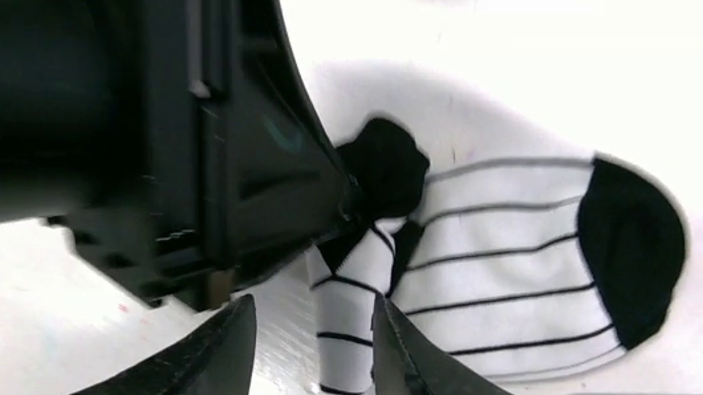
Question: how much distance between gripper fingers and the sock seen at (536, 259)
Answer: 0.096 m.

